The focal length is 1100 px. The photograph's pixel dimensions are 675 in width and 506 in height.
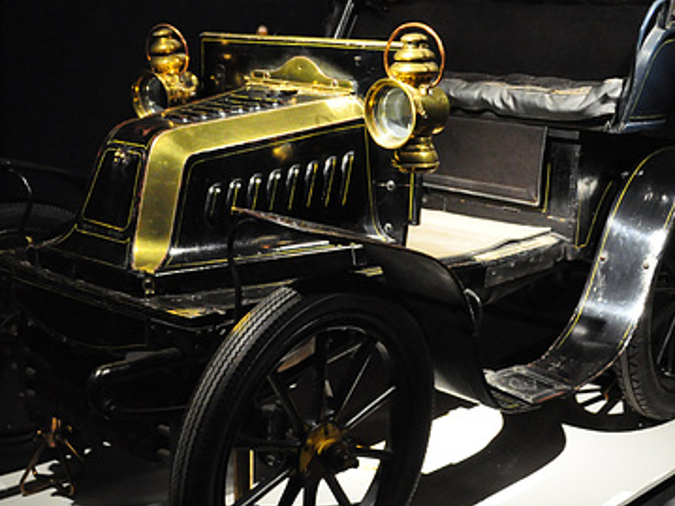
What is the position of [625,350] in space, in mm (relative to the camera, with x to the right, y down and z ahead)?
(868, 295, 3328)

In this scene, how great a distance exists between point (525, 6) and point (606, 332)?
1569 mm

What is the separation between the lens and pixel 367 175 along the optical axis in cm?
289

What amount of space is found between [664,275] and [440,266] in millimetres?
1348

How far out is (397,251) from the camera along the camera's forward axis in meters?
2.46

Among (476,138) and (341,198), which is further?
(476,138)

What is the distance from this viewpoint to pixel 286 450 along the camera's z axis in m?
2.39

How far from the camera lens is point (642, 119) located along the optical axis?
11.5ft

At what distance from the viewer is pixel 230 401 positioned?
7.20 feet

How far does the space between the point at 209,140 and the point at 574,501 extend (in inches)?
56.2

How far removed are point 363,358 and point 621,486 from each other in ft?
3.45

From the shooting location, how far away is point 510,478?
10.5ft

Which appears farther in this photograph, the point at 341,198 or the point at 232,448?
the point at 341,198

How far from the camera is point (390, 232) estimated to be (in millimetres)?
2949

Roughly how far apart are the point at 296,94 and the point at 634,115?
1165mm

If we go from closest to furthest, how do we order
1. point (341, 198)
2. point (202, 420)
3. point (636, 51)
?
point (202, 420) < point (341, 198) < point (636, 51)

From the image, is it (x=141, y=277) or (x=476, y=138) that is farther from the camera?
(x=476, y=138)

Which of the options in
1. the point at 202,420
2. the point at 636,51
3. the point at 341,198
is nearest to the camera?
the point at 202,420

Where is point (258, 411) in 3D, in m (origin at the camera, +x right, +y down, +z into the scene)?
(-0.18, 0.35, 2.46)

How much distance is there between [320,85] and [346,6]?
2.02ft

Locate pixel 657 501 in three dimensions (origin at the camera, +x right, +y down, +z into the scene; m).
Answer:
(0.93, 0.72, 3.21)

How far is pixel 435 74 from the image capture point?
8.84 feet

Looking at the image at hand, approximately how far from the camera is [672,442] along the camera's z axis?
11.5ft
